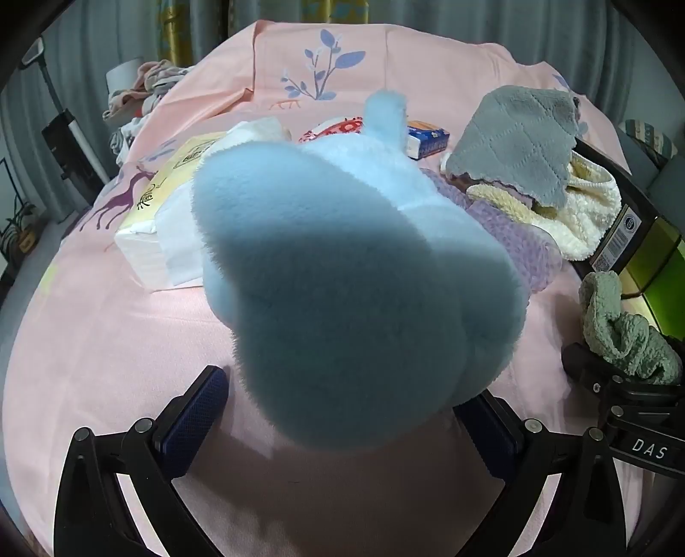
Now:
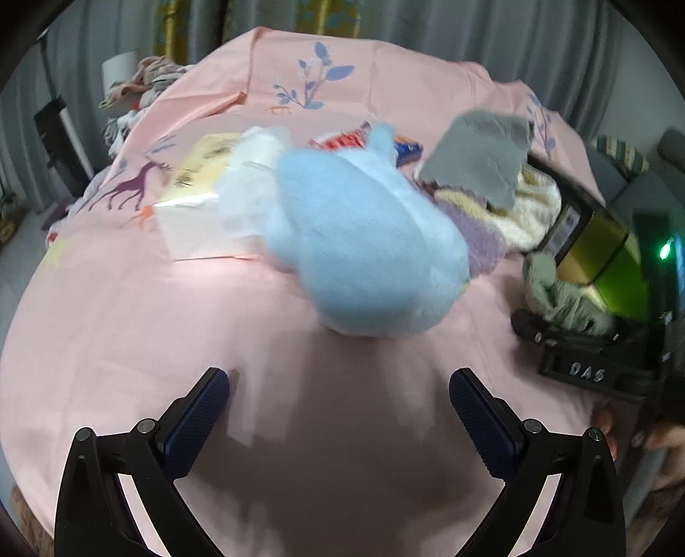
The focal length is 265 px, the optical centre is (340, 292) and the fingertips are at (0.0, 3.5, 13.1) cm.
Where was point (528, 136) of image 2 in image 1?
[573, 116]
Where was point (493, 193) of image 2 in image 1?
[540, 189]
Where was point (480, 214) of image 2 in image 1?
[526, 216]
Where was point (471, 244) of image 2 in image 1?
[516, 258]
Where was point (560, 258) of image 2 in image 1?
[618, 271]
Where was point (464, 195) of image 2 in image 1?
[504, 191]
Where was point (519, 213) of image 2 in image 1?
[572, 214]
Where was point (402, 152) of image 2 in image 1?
[425, 140]
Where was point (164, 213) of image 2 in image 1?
[124, 242]
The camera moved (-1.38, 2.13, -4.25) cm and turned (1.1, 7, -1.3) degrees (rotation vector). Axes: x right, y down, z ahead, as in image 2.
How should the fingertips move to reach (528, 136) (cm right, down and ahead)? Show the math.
Same point in image 1: (573, 116)
Lens distortion: too large to triangulate
Depth by eye: about 16.4 cm
Right of the camera: about 17.2 cm
Down from the camera: about -14.3 cm
Offset = (right, down, depth) - fingertips = (17.2, -14.3, 16.4) - (0.0, 3.5, 13.1) = (17.2, -17.8, 3.3) cm
Would the fingertips close on that exact spot? no
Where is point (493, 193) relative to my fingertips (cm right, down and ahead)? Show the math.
Same point in image 1: (540, 189)
Lens distortion: too large to triangulate
Depth by eye: about 18.8 cm
Right of the camera: about 13.2 cm
Down from the camera: about -8.5 cm
Offset = (right, down, depth) - fingertips = (13.2, -8.5, 18.8) - (0.0, 3.5, 13.1) = (13.2, -12.0, 5.7) cm
Would the fingertips close on that exact spot? no
